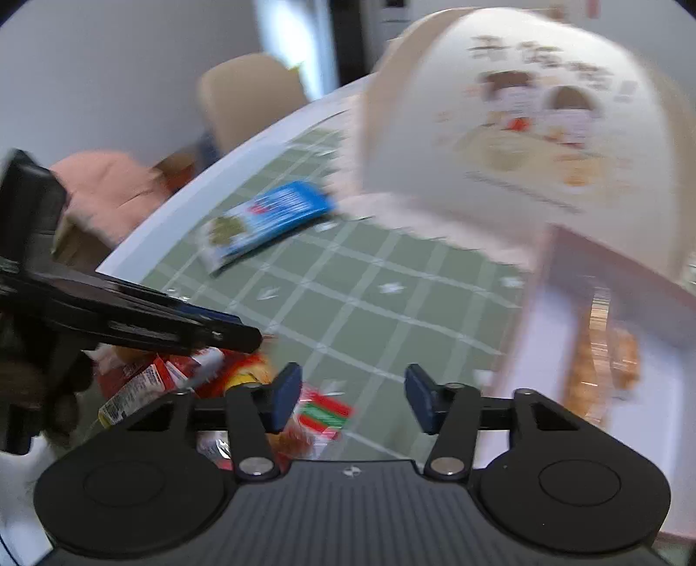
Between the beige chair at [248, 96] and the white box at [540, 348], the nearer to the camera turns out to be the white box.
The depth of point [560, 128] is 23.4 cm.
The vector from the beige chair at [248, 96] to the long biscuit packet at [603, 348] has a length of 104.1 cm.
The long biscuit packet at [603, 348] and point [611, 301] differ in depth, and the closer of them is the long biscuit packet at [603, 348].
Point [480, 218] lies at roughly 29.9 cm from the camera.
